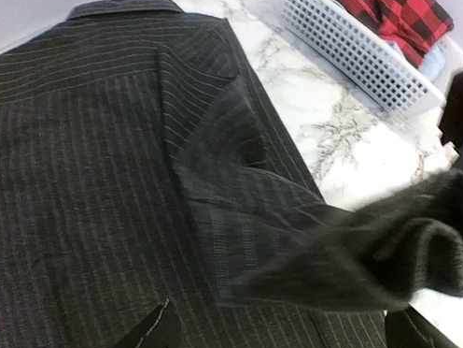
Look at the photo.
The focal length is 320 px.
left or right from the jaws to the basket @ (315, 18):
Right
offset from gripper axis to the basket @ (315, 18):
2.1 in to the right, 3.7 in up
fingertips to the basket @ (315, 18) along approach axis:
16.6 in
